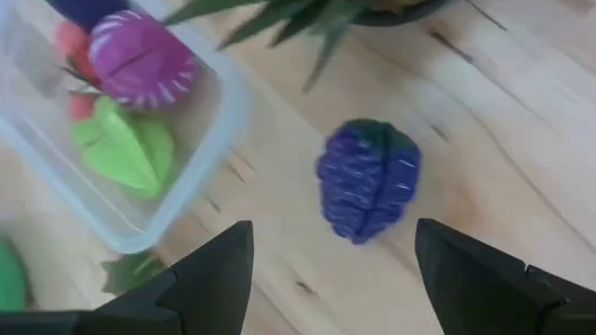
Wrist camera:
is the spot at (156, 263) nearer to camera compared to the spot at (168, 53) Nope
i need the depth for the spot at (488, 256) 77 millimeters
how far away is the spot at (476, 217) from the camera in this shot 187 millimeters
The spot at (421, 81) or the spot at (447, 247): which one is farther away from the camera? The spot at (421, 81)
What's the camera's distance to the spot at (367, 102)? 202 millimeters
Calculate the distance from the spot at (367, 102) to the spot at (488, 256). 136 millimeters
